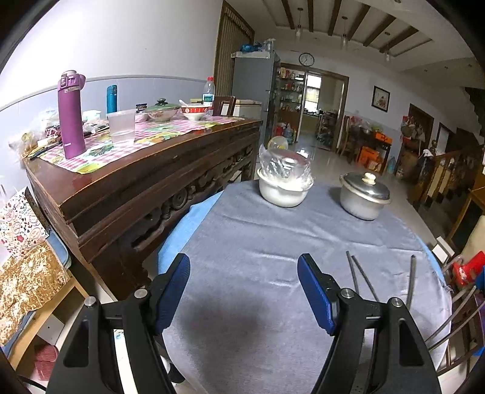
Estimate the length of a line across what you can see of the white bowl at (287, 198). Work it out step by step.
Real size ≈ 14.7 cm
Edge pixels: (259, 183), (302, 200)
Size in pixels = sqrt((302 - 259)^2 + (200 - 183)^2) = 46 px
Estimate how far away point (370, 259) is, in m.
0.39
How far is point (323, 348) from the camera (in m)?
0.22
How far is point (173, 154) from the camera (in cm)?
36.0
